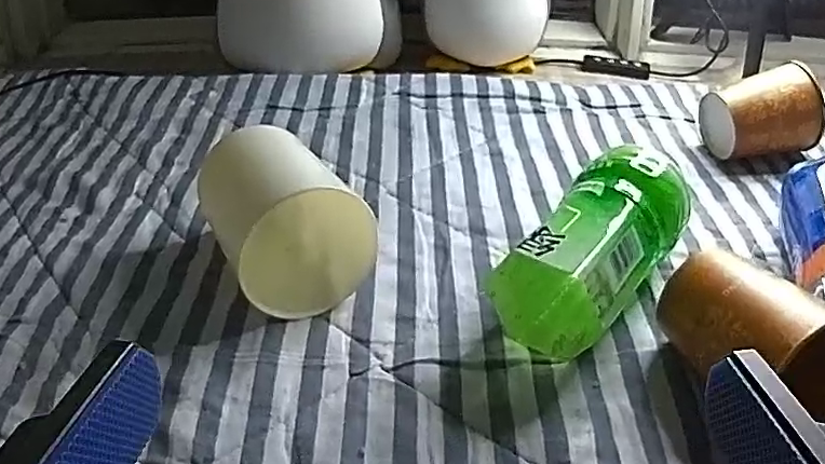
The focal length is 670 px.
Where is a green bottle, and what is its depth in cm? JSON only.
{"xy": [591, 250], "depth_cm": 29.8}
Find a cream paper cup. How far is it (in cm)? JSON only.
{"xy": [288, 237], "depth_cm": 31.2}
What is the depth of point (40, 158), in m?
0.468
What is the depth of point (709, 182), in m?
0.459
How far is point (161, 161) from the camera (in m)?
0.467
